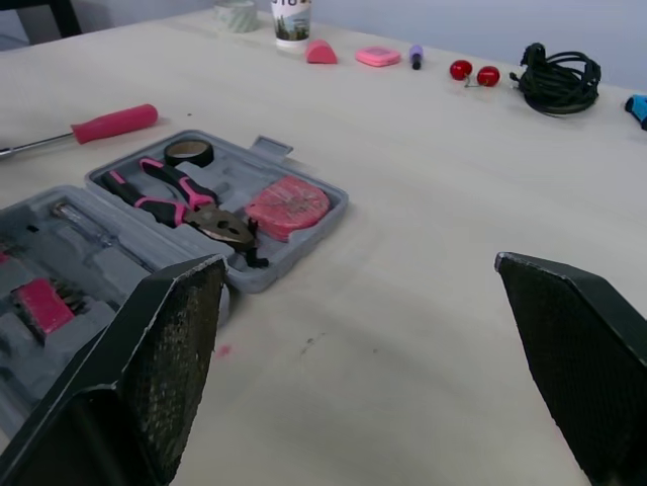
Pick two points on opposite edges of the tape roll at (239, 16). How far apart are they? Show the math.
Physical span ≈ 7.4 cm
Endpoints: (215, 16), (257, 16)
Span in the image = 257 − 215 = 42 px
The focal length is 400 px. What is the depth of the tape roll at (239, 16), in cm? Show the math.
Depth = focal length × physical span / span in the image = 400 × 7.4 / 42 = 70.5 cm
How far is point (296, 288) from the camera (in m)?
0.256
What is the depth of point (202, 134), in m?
0.373
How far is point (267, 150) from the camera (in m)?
0.352
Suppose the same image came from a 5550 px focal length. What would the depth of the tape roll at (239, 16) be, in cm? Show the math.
Depth = focal length × physical span / span in the image = 5550 × 7.4 / 42 = 977.9 cm
